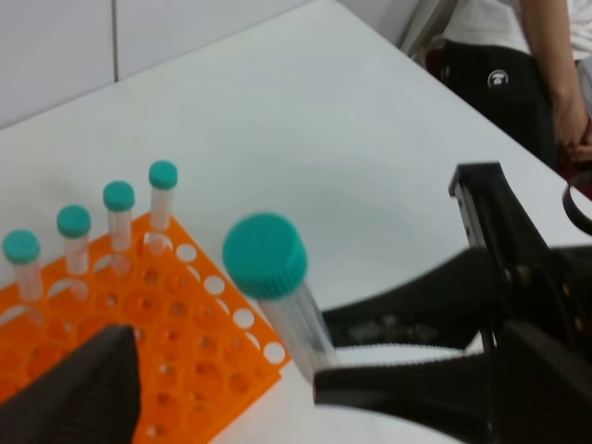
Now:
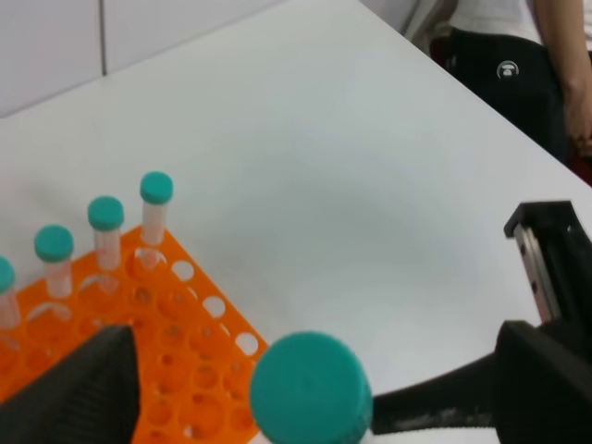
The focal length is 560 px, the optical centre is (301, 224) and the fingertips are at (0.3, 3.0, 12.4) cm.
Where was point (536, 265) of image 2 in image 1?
[469, 214]
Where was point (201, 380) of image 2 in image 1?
[203, 350]
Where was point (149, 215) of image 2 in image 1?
[157, 201]
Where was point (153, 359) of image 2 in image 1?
[160, 334]
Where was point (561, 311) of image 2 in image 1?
[486, 244]
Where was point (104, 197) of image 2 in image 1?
[117, 181]
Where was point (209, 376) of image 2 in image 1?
[210, 346]
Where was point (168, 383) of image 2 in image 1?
[174, 355]
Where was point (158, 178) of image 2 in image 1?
[165, 165]
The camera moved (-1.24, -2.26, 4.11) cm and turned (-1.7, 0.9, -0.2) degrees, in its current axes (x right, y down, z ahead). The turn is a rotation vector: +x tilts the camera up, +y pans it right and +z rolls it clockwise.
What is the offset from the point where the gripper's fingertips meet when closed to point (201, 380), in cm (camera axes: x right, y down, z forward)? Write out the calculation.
Same point in image 1: (203, 350)
Lens distortion: small
Corrected for the turn = (203, 350) rotated by (1.7, -0.9, 0.2) degrees = (194, 333)
Parallax in y = 333 - 380 = -47 px
Pixels from centre = 333 - 224 = 109 px
Depth = (focal length * move down - pixels from centre * move ahead) / parallax = (560 * (-2.26) - 109 * 4.11) / (-47) = (-1265.6 - 447.99) / (-47) = -1713.59 / (-47) = 36.5 cm
Right of the camera = (x - centre x) * depth / focal length = (201 - 301) * 36.5 / 560 = -6.5 cm
Down from the camera = (y - centre y) * depth / focal length = (380 - 224) * 36.5 / 560 = 10.2 cm
From the fingertips = (right, down, depth) - fingertips = (-6.5, 10.2, 36.5) - (0.3, 3.0, 12.4) = (-6.8, 7.2, 24.1) cm
Between the fingers? no
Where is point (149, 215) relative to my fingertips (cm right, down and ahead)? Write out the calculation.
Same point in image 1: (157, 201)
Lens distortion: small
Corrected for the turn = (157, 201) rotated by (1.7, -0.9, 0.2) degrees = (147, 184)
Parallax in y = 184 - 215 = -31 px
Pixels from centre = 184 - 224 = -40 px
Depth = (focal length * move down - pixels from centre * move ahead) / parallax = (560 * (-2.26) - (-40) * 4.11) / (-31) = (-1265.6 - (-164.4)) / (-31) = -1101.2 / (-31) = 35.5 cm
Right of the camera = (x - centre x) * depth / focal length = (149 - 301) * 35.5 / 560 = -9.6 cm
Down from the camera = (y - centre y) * depth / focal length = (215 - 224) * 35.5 / 560 = -0.6 cm
From the fingertips = (right, down, depth) - fingertips = (-9.6, -0.6, 35.5) - (0.3, 3.0, 12.4) = (-9.9, -3.6, 23.1) cm
Between the fingers? no
